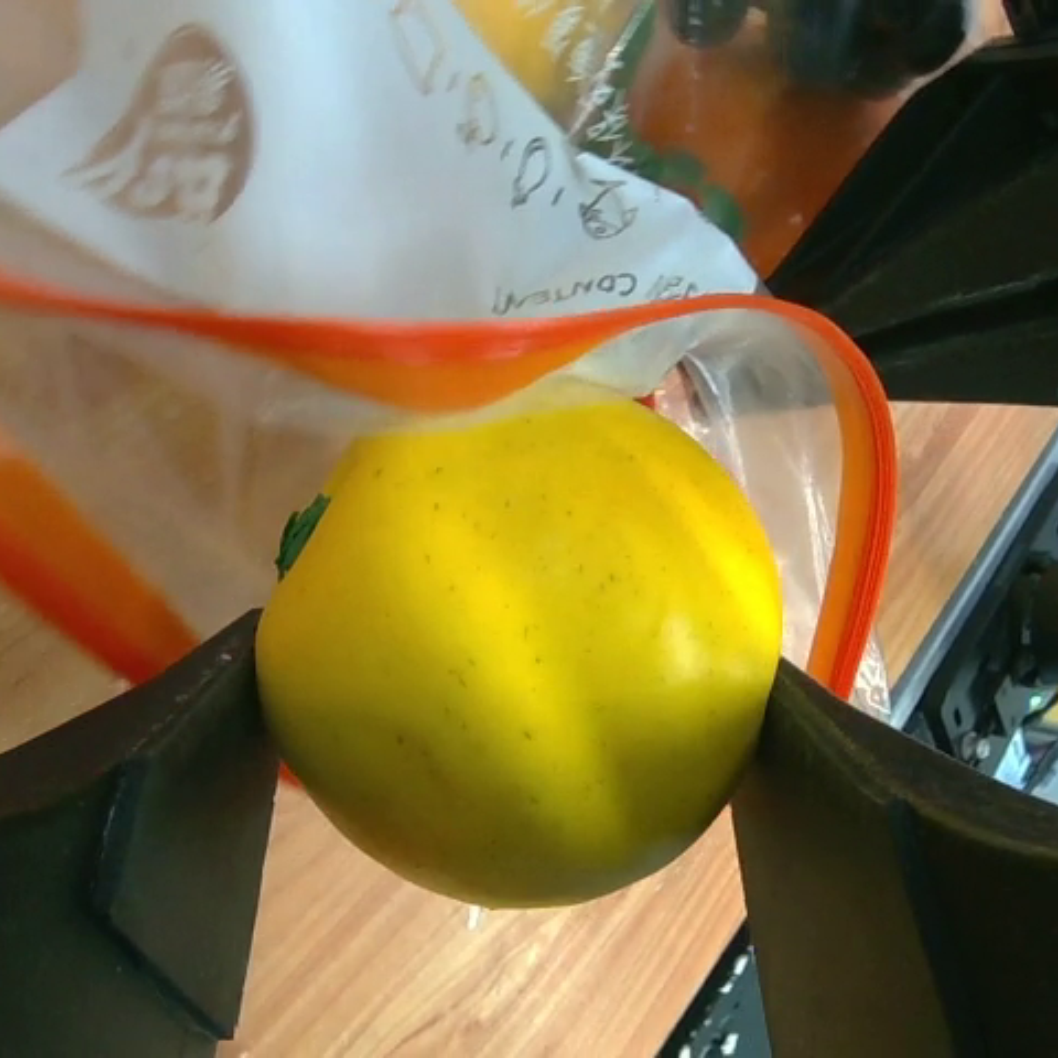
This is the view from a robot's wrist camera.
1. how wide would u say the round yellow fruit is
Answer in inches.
2.8
